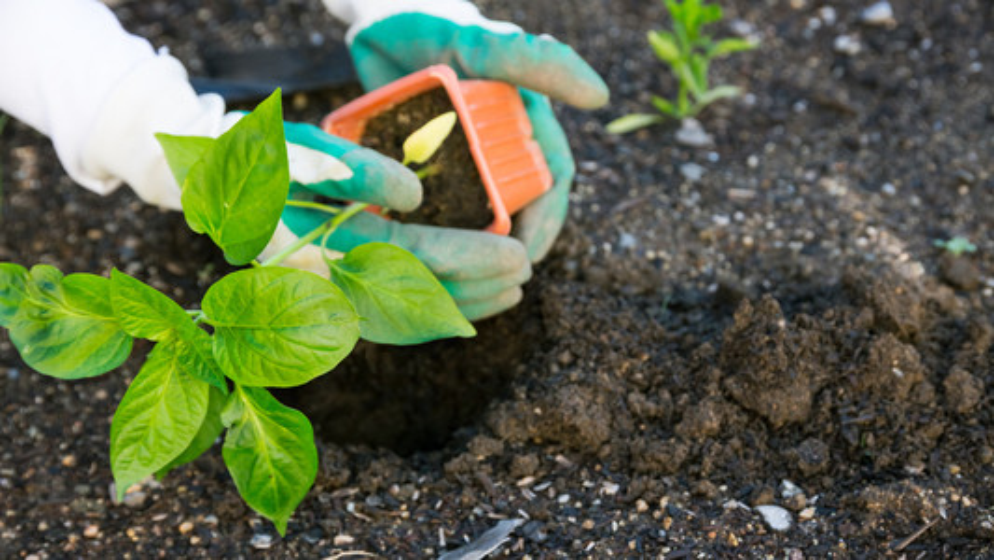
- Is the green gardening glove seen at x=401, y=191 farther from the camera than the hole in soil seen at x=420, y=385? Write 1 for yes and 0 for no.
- 0
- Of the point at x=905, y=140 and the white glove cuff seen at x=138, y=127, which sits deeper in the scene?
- the point at x=905, y=140
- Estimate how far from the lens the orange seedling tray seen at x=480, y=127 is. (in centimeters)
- ~89.9 cm
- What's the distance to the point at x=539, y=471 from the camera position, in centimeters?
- ~86.9 cm
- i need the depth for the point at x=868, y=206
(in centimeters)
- ~100.4 cm
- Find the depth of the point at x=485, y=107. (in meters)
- ~0.911 m
